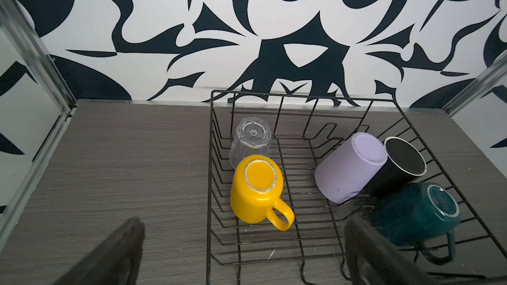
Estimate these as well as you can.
<question>Work out how much the end effector should move sideways and vertically to point at the black dish rack located at x=288, y=267. Give it in millimeters.</question>
<answer>83 mm to the right, then 292 mm down</answer>
<question>The black dish rack located at x=288, y=267: how far in front of the fingers, along the direction the hand points (millimeters)?</question>
<answer>approximately 141 mm</answer>
<question>How far does the hand need to go straight ahead to be even with the yellow mug located at x=257, y=184 (millimeters)?</question>
<answer>approximately 168 mm</answer>
<question>Tell me the along-axis distance from the gripper's tips to the green mug located at x=417, y=214. Give it in millimeters.</question>
<answer>approximately 161 mm</answer>
<question>The green mug located at x=417, y=214 is on the left or the right of the end effector?</question>
<answer>right</answer>
<question>lateral offset of the yellow mug located at x=257, y=184 from the gripper fingers (millimeters)?</question>
<answer>27 mm to the right</answer>
